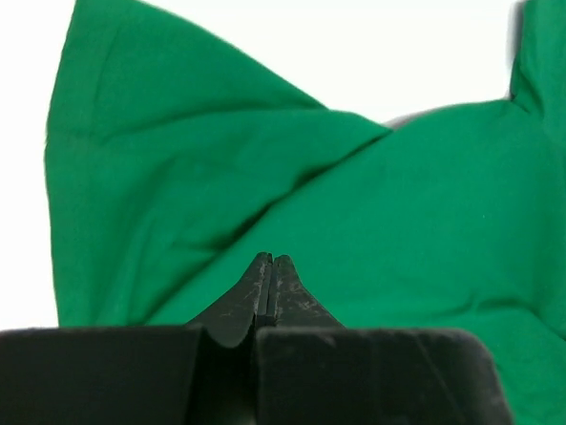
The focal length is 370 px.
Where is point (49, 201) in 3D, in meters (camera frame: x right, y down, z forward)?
(-0.127, -0.006, 0.203)

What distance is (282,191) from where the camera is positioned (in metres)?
0.23

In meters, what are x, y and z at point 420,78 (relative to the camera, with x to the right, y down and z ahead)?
(0.093, -0.090, 0.251)

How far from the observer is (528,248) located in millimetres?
319

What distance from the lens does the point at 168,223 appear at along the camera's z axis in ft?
0.71

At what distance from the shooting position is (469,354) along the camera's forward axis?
3.2 centimetres

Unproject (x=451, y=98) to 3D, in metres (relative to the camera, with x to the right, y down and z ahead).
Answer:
(0.121, -0.081, 0.264)

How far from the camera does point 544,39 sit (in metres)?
0.26

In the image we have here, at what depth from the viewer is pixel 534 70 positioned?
0.873 feet

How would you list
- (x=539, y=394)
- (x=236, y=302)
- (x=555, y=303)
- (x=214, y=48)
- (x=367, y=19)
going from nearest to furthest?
(x=236, y=302), (x=214, y=48), (x=367, y=19), (x=555, y=303), (x=539, y=394)

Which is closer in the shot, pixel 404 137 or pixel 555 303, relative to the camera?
pixel 404 137

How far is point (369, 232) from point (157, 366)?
0.780 ft

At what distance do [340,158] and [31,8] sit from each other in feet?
0.57

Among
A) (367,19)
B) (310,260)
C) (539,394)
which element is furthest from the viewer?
(539,394)

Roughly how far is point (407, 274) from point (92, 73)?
0.25 meters

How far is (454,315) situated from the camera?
0.33m

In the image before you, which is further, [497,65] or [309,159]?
[497,65]

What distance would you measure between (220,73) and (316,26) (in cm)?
6.5

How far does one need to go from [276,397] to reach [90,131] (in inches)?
7.70

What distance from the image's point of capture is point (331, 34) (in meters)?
0.22

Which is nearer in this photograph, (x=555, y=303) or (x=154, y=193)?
(x=154, y=193)

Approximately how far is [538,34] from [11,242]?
14.25 inches

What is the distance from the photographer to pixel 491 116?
0.859 ft
